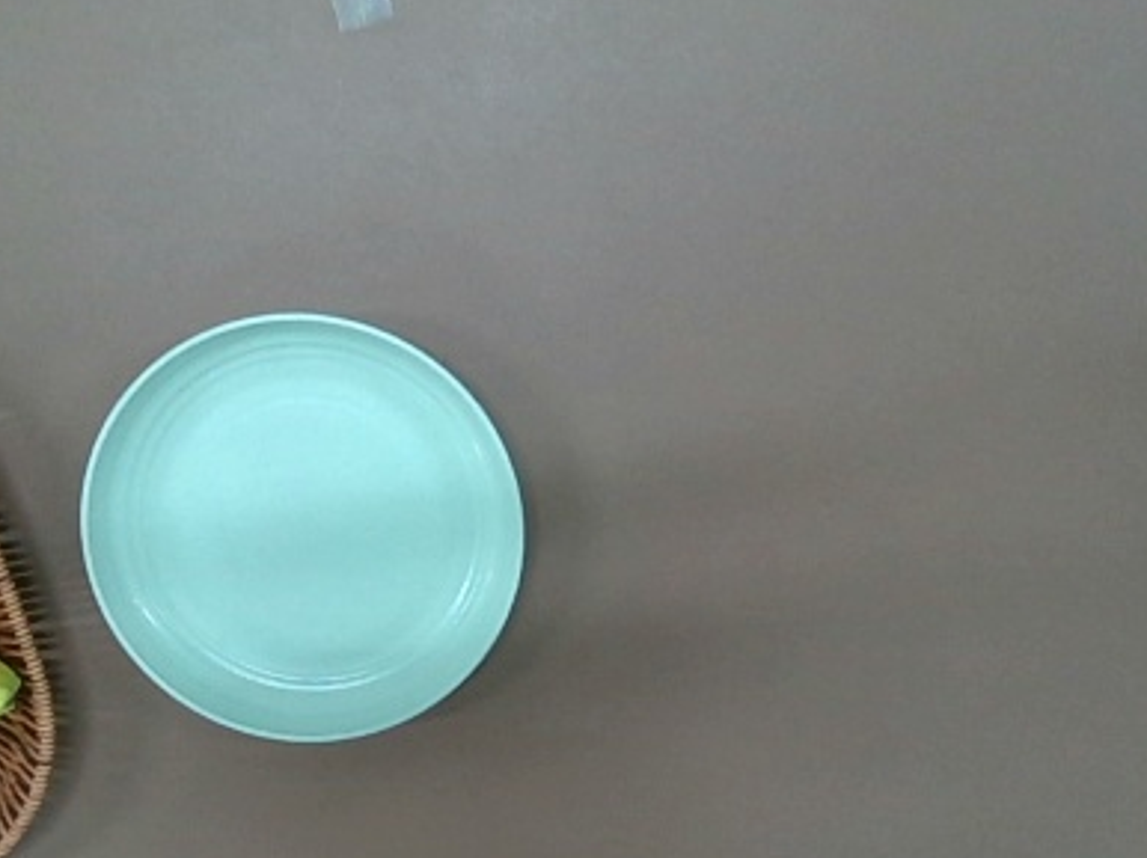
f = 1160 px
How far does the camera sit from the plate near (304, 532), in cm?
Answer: Somewhere near 53.6 cm.
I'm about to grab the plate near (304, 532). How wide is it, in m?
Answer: Something like 0.197 m.
